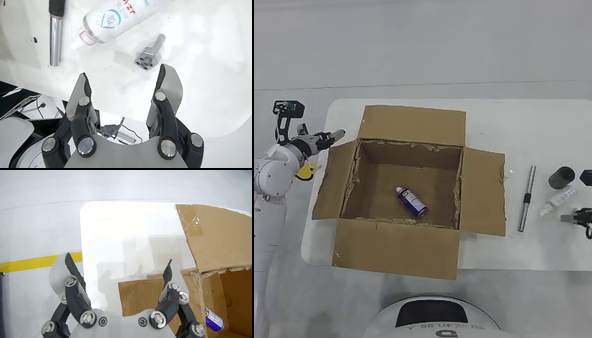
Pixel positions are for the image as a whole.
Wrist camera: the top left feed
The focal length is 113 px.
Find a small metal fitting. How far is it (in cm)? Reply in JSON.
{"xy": [149, 54], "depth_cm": 13.5}
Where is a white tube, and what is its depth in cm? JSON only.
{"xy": [128, 5], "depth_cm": 10.1}
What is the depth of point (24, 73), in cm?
25.4
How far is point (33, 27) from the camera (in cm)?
18.6
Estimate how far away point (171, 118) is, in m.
0.075
